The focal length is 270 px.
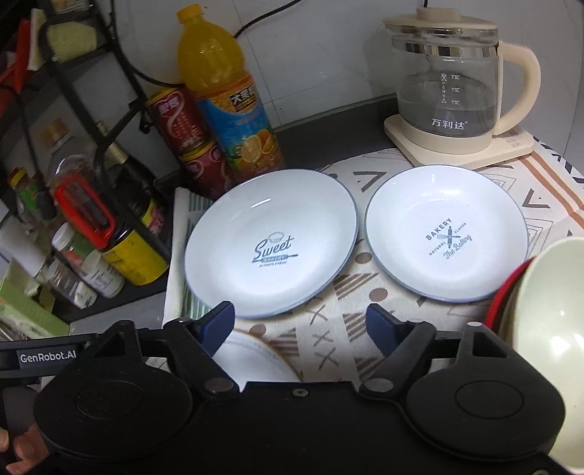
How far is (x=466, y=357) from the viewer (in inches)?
2.45

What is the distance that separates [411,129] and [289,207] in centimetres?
20.2

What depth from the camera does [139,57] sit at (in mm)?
278

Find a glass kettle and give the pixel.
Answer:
(449,91)

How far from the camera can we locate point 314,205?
331 mm

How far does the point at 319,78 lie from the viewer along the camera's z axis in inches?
15.19

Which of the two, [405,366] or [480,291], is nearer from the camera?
[405,366]

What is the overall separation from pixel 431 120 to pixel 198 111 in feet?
1.049

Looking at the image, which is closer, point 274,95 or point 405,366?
point 405,366

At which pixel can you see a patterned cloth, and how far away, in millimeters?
[339, 344], 234 millimeters

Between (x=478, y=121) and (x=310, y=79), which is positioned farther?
(x=310, y=79)

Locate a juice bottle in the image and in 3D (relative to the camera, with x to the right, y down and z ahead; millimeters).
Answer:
(226,95), at (-91, -179, 292)

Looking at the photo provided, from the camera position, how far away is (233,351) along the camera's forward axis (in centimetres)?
23.7

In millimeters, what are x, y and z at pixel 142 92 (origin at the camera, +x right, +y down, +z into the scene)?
(-235, -221, 312)

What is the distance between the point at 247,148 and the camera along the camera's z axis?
0.354m

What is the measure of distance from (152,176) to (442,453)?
0.436 metres

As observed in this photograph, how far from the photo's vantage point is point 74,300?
333 millimetres

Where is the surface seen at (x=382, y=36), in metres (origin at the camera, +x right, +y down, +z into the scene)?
(0.135, -0.335, 0.339)

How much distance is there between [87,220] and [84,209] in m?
0.014

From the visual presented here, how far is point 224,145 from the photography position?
350 millimetres

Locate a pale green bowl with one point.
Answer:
(548,347)
